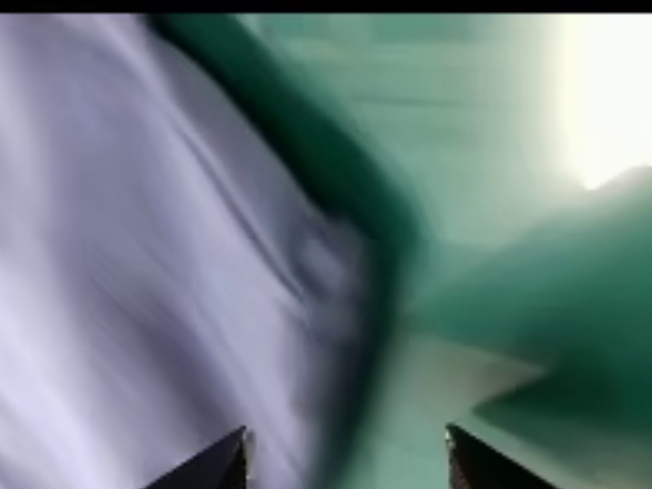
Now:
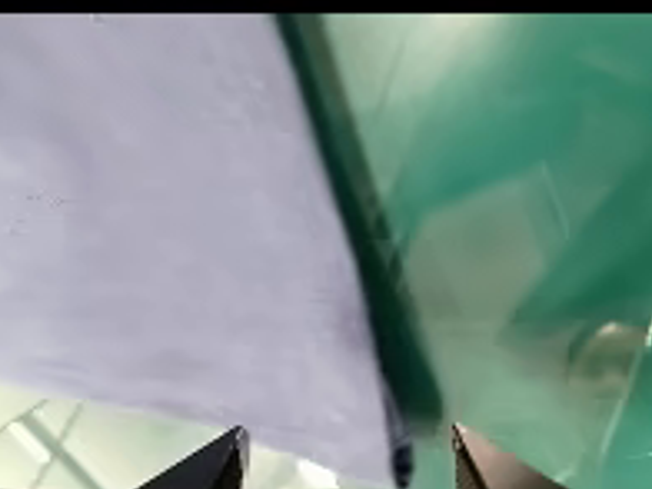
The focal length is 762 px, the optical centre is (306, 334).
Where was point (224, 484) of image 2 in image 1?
on the gripper
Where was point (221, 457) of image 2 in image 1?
on the gripper
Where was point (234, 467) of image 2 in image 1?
on the gripper
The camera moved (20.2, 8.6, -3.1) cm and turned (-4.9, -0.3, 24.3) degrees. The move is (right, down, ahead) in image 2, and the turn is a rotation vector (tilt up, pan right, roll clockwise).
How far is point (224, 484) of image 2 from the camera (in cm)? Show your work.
Same point in image 1: it moves with the camera, so can't triangulate
Depth ≈ 14.3 cm
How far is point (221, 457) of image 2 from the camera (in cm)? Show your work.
Same point in image 1: it moves with the camera, so can't triangulate
Depth ≈ 14.8 cm
